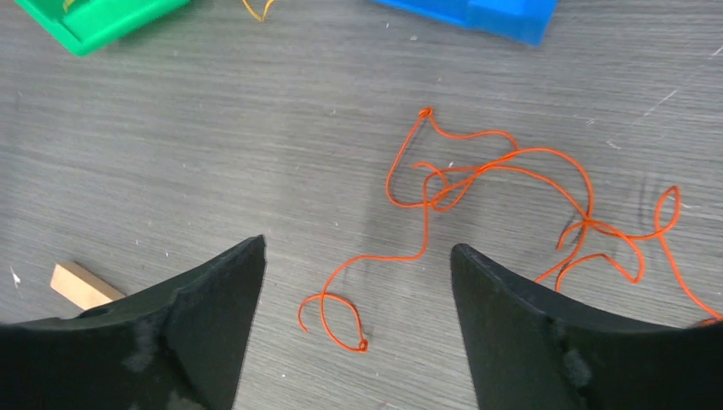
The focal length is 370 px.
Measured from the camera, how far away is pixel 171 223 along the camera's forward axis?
1.041 ft

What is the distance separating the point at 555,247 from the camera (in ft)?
0.755

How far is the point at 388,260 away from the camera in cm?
26.2

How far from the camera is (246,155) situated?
0.965ft

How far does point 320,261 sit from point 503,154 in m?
0.149

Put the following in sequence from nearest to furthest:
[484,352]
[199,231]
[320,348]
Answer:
[484,352] < [320,348] < [199,231]

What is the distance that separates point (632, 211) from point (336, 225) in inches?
7.43

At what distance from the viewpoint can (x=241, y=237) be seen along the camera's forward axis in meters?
0.297

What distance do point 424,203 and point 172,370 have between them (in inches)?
7.77

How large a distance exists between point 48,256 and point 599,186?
19.00 inches

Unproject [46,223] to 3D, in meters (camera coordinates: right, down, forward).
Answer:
(-0.316, 0.017, 0.363)

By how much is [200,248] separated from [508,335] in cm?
27.9

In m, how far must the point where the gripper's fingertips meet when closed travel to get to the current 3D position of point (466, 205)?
0.121

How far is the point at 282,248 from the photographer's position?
0.938 ft

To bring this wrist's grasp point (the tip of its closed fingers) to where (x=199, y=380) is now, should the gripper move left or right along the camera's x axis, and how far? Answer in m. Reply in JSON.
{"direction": "left", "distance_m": 0.038}

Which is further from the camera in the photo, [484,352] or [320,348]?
[320,348]

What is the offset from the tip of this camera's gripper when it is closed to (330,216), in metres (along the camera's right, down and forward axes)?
(-0.022, -0.009, 0.125)

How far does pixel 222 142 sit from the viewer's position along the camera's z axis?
0.986 ft

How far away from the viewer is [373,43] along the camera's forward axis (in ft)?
0.859

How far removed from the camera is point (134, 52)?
326 millimetres

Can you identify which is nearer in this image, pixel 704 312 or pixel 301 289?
pixel 704 312

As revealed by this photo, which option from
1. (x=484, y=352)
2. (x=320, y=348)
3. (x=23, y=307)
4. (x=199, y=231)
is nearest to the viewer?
(x=484, y=352)

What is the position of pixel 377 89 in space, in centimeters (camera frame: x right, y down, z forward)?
(1.0, -8.3, 26.2)

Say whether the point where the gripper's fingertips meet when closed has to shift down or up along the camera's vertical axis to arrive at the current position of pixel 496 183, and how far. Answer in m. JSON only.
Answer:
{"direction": "up", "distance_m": 0.032}

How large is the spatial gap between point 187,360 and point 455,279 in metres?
0.093

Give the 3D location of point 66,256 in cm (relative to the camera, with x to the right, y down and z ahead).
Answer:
(-28.9, 4.9, 35.5)

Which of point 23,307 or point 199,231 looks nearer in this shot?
point 199,231
